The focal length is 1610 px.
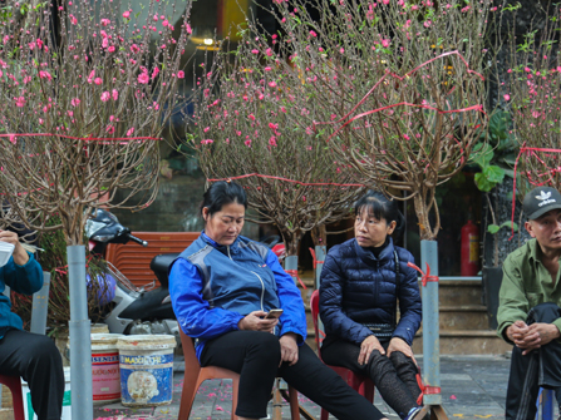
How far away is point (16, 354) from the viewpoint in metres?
8.44

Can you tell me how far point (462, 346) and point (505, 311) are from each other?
9872mm

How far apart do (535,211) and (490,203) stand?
10.2m

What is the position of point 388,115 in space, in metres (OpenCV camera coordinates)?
(0.55, -0.48, 8.21)

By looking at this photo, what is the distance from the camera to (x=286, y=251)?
12.2 meters

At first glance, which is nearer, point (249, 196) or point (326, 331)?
point (326, 331)

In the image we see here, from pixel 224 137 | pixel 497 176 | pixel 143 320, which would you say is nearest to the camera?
pixel 224 137

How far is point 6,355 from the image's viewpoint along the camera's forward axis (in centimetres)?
847

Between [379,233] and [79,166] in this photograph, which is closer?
[79,166]

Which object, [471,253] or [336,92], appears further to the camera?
[471,253]

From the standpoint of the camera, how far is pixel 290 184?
38.9 feet

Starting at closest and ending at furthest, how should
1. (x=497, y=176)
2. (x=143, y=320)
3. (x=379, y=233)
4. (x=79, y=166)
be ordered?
(x=79, y=166) → (x=379, y=233) → (x=143, y=320) → (x=497, y=176)

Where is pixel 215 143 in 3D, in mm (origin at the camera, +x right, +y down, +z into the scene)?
(-519, -529, 12840)

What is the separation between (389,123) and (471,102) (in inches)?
17.5

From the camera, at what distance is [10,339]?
866 cm

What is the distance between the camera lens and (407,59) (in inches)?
322

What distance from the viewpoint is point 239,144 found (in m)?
12.1

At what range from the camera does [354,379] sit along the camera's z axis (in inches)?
364

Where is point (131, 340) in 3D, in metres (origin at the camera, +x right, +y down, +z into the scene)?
(-1.12, 0.98, 12.08)

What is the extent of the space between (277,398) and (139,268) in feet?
26.7

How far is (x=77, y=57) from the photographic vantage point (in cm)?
807

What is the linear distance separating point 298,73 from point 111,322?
5.28 meters

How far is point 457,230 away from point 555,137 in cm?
886
